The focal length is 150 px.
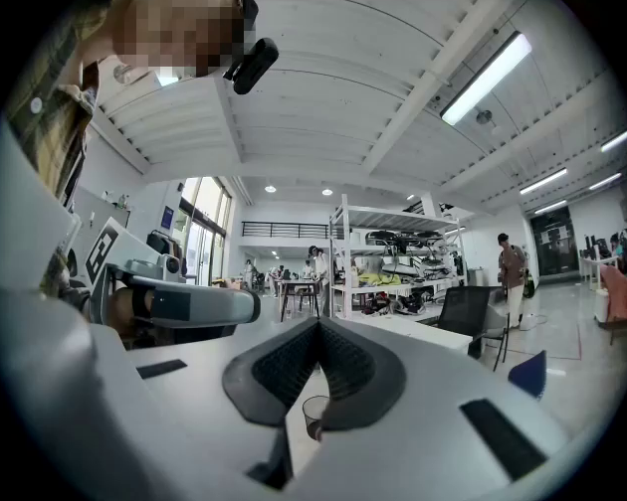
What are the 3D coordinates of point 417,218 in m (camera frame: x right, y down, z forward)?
(1.376, -0.422, 1.715)

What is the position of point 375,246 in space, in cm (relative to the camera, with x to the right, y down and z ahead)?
(64.4, -4.4, 148.2)

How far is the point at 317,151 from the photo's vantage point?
1.984 meters

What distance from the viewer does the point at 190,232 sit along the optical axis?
12.958 ft

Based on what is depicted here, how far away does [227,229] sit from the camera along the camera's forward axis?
21.209 ft

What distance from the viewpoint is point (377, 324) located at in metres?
1.074

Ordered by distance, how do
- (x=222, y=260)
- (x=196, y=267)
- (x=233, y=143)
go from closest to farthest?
(x=233, y=143)
(x=196, y=267)
(x=222, y=260)

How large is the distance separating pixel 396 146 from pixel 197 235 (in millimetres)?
5838

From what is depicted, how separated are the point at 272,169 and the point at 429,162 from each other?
101.63 inches

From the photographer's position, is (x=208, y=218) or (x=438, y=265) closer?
(x=438, y=265)

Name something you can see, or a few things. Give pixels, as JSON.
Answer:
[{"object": "dark bin", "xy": [316, 417]}]

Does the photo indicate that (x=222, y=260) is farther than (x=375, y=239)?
Yes

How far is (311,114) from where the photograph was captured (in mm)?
1379

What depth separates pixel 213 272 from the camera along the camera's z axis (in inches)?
214.31

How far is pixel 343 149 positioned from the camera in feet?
6.320

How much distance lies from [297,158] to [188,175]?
1807 mm

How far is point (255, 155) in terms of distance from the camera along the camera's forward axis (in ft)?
6.514

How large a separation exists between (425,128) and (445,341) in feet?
7.593
